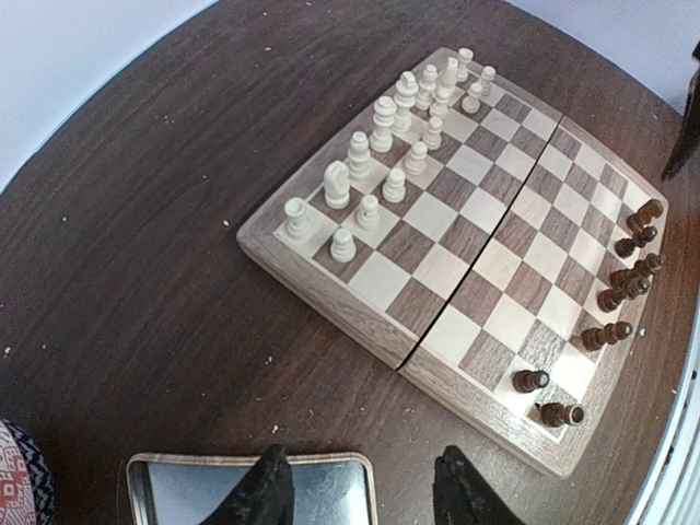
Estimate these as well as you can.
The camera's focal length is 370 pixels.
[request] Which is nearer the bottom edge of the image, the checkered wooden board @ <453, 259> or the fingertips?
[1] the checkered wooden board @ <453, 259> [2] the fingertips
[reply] 2
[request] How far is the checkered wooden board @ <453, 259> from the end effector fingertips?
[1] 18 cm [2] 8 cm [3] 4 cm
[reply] 1
